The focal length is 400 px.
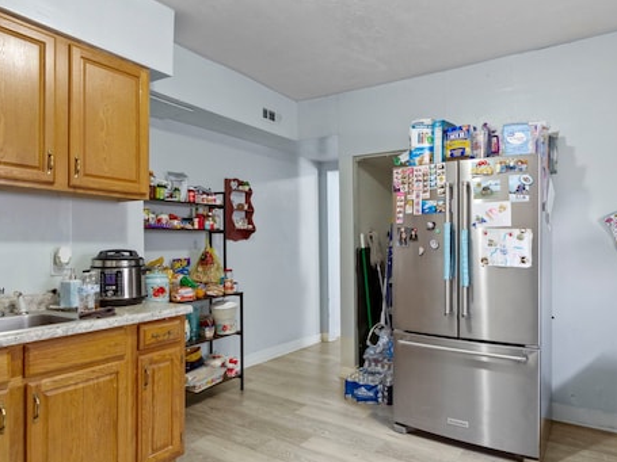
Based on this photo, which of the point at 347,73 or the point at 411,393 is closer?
the point at 411,393

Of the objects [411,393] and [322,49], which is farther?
[322,49]

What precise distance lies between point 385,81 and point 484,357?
8.42ft

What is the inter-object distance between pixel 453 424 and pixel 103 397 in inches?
78.3

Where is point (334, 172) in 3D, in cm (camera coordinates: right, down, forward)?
(37, -79, 543)

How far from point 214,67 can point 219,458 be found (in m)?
2.91

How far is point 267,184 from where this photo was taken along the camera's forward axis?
15.0 feet

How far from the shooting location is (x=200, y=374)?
10.9 ft

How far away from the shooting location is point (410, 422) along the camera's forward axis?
104 inches

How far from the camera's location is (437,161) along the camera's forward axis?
2.61 m

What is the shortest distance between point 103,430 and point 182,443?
1.70ft

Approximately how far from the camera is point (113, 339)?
6.84ft

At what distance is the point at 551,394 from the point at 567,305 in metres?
0.67

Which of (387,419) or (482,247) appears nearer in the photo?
(482,247)

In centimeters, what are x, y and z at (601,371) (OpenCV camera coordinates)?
(208, 100, 260)

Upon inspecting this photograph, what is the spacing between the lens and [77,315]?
213cm

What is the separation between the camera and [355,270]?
153 inches

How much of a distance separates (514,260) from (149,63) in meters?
2.52

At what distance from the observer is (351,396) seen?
3272 millimetres

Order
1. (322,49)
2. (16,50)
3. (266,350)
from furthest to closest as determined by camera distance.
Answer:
(266,350) > (322,49) > (16,50)

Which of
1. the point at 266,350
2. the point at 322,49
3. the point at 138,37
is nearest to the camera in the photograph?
the point at 138,37

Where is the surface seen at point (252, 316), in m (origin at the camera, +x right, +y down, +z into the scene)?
(-0.56, 0.90, 4.31)

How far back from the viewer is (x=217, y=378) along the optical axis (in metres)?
3.40
